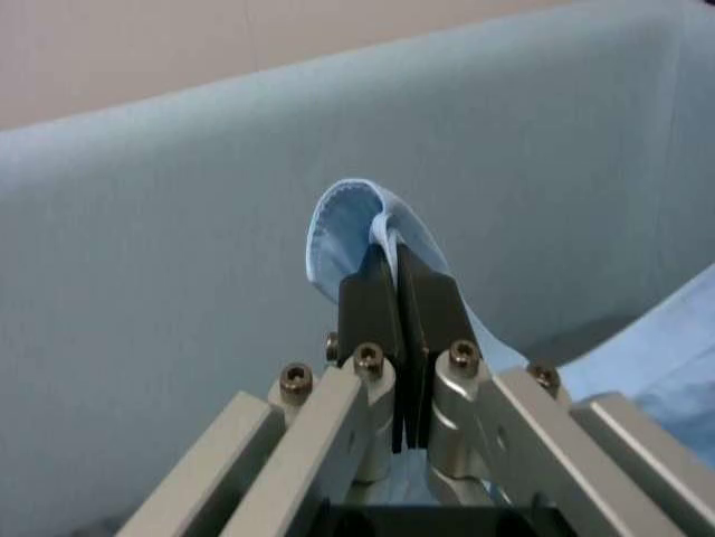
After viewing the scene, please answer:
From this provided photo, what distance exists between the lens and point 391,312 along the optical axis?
10.4 cm

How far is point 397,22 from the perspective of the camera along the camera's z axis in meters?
0.54

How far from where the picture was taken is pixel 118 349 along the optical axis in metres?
0.44

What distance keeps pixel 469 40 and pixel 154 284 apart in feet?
1.45

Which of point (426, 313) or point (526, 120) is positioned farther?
point (526, 120)

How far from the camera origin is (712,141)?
496 millimetres

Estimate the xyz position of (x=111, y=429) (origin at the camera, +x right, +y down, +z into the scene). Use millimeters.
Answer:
(-315, 154, 466)

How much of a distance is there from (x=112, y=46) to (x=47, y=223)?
0.20 metres

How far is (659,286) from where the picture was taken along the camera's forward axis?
1.937ft

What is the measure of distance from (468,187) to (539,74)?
5.59 inches

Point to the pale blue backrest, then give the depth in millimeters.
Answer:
(168,281), 429 millimeters

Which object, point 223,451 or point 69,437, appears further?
point 69,437

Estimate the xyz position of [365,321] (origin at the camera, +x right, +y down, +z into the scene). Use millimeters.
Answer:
(3, 11, 102)

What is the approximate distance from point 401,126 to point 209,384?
1.160ft

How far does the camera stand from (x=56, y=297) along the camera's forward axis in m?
0.40

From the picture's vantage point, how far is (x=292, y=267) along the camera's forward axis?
1.517 ft

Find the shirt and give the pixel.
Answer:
(340, 225)

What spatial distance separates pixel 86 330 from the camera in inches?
16.65

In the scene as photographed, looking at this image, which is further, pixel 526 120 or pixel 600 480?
pixel 526 120
